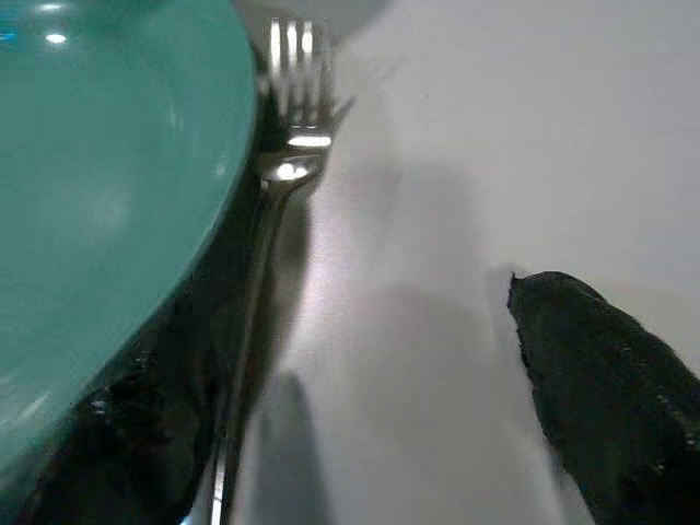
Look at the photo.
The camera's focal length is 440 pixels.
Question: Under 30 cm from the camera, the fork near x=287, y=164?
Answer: Yes

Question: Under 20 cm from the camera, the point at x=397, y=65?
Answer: Yes

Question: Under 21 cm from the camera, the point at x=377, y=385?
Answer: Yes

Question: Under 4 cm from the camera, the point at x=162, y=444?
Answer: No

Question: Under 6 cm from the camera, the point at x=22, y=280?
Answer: No

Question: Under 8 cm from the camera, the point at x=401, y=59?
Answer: No

